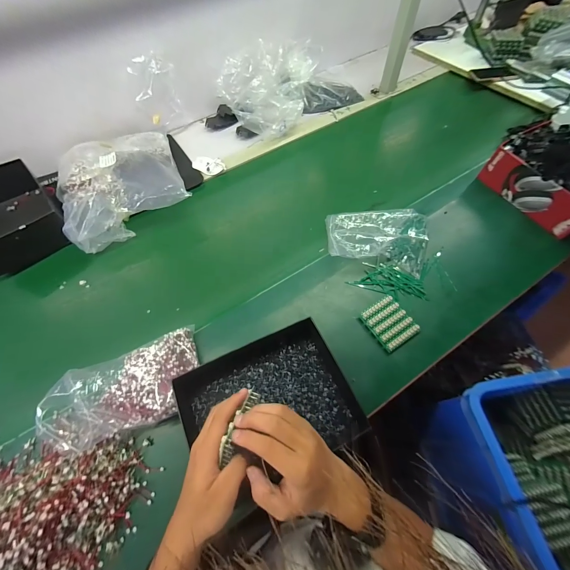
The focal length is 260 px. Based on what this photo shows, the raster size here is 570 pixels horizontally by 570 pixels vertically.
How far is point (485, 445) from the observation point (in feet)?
1.547

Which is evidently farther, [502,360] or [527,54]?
[527,54]

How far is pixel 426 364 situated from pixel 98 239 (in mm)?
741

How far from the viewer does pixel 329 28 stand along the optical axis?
93.8cm

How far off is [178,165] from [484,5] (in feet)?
4.322

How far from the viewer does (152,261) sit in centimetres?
63.1

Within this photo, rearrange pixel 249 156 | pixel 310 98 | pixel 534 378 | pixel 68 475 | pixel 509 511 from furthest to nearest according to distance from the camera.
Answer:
1. pixel 310 98
2. pixel 249 156
3. pixel 534 378
4. pixel 509 511
5. pixel 68 475

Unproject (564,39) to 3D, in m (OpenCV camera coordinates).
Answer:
(0.888, -0.782, 0.835)

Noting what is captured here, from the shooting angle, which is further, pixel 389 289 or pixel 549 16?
pixel 549 16

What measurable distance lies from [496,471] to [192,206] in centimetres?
81.8

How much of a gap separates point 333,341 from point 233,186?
47.6 cm

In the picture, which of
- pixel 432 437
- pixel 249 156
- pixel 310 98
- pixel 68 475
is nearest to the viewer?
pixel 68 475

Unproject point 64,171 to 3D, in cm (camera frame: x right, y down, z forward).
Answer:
(-59.2, -30.7, 70.7)

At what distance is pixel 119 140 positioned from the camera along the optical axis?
740 mm

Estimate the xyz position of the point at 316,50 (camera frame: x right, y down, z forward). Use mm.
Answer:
(98, -732, 819)

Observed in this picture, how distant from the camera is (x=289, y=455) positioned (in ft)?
0.862

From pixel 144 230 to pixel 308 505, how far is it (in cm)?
64.1

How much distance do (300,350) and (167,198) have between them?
46.2 centimetres

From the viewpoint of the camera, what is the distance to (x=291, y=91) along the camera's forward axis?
79.2 centimetres

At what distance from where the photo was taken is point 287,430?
10.80 inches

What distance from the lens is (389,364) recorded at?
1.557 ft

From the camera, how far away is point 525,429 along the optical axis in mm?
630
